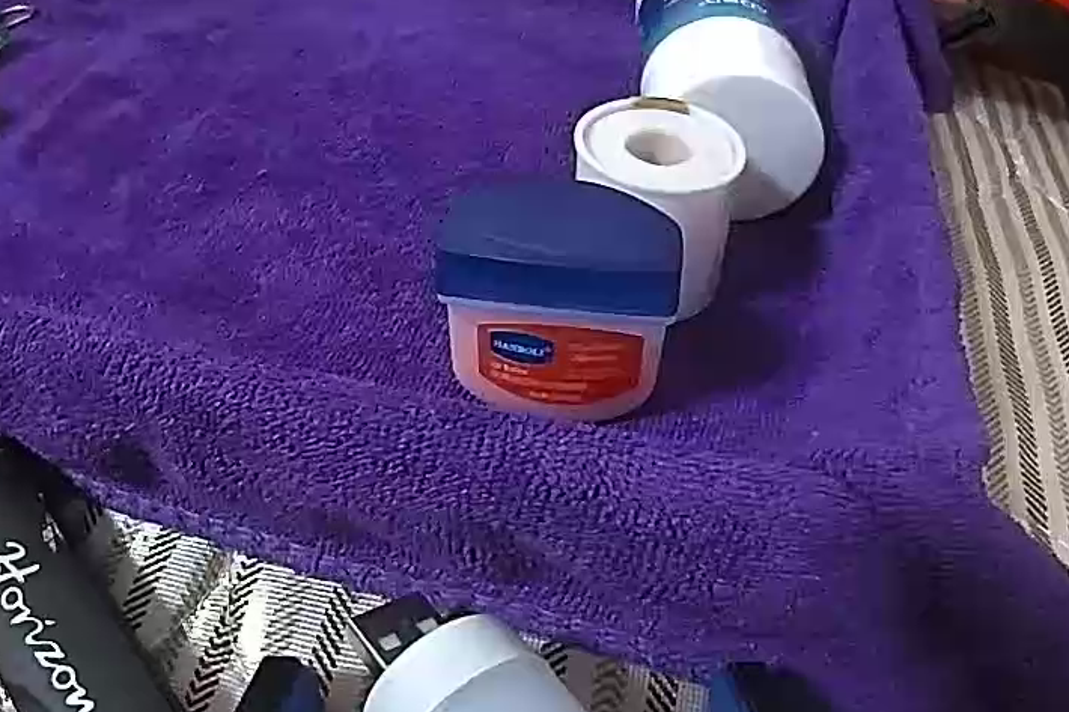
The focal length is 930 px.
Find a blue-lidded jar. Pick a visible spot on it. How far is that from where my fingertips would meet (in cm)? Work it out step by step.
Where the fingertips would meet: pixel (520, 707), depth: about 12.9 cm
Blue-lidded jar: pixel (556, 277), depth: about 12.8 cm
Forward = object depth - fingertip depth = 12.8 - 12.9 = -0.1 cm
Right of the fingertips: about 0.5 cm
Down from the fingertips: about -6.1 cm
Straight-line distance = sqrt(forward^2 + right^2 + down^2) = sqrt((-0.1)^2 + 0.5^2 + (-6.1)^2) = 6.1 cm
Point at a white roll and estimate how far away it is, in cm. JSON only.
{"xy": [664, 155], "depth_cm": 15.7}
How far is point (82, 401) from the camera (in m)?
0.119
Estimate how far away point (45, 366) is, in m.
0.117
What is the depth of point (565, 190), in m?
0.137
